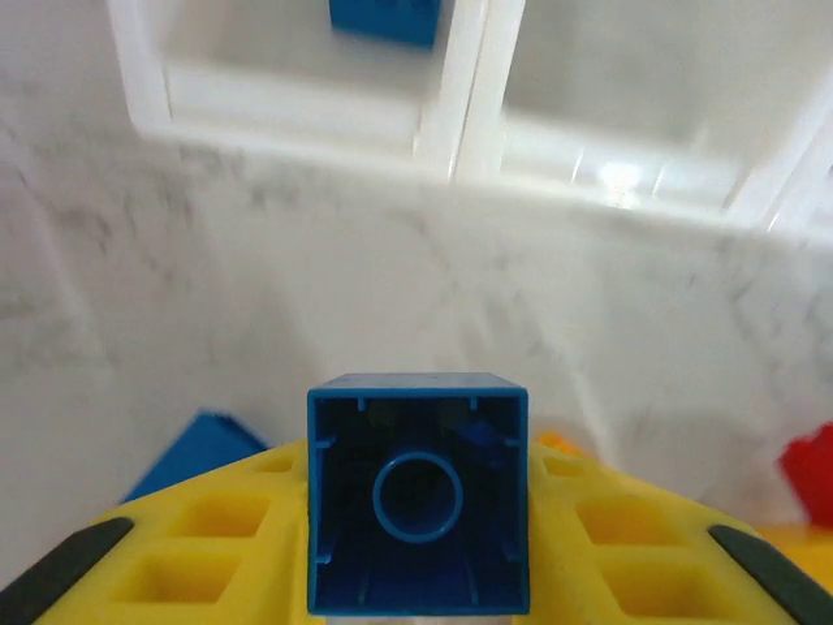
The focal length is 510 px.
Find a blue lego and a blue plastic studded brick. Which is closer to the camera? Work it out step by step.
Blue lego: pixel (215, 442), depth ≈ 16.2 cm
Blue plastic studded brick: pixel (418, 455), depth ≈ 7.9 cm
Comparison: 7.9 < 16.2
Answer: blue plastic studded brick
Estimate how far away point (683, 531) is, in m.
0.06
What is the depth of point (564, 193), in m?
0.19
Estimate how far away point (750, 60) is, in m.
0.25
